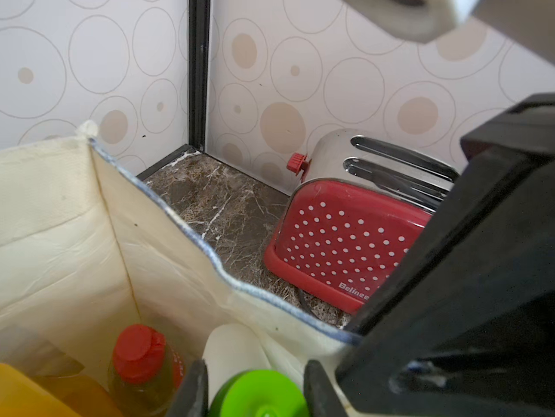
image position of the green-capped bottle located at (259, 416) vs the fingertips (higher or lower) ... lower
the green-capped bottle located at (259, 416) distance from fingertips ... 29mm
